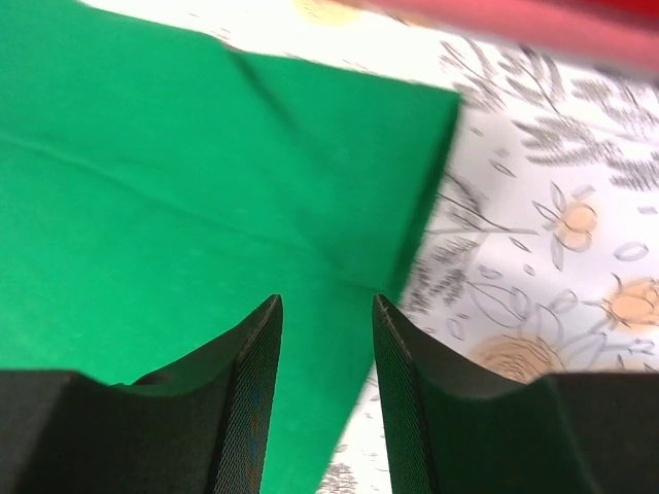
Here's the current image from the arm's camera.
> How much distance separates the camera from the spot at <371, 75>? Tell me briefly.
Roughly 165 mm from the viewpoint.
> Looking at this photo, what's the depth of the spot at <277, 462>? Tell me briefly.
223 mm from the camera.
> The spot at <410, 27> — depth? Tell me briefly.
156 mm, roughly.
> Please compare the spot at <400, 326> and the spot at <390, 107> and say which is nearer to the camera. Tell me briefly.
The spot at <400, 326>, it seems.
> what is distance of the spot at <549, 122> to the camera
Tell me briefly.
Somewhere near 147 mm.
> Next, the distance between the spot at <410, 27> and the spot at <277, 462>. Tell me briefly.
Best guess: 224 mm.
